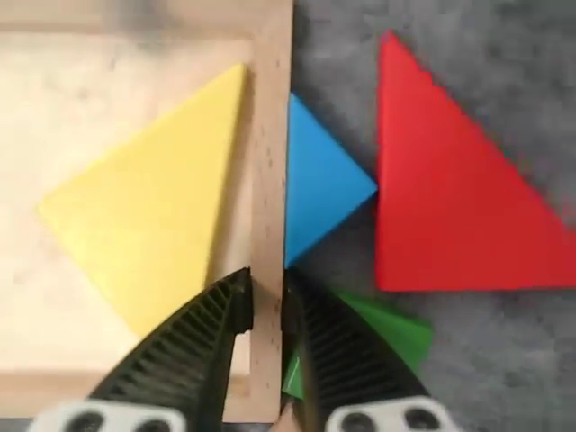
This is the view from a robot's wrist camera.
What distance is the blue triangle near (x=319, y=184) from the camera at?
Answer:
About 10.9 centimetres
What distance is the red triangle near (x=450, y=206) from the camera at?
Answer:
About 11.0 centimetres
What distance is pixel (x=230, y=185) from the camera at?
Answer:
About 11.6 centimetres
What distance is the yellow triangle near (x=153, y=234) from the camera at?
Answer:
About 11.3 centimetres
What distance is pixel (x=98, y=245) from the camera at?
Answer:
About 11.4 centimetres
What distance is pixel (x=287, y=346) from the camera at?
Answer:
About 12.5 centimetres
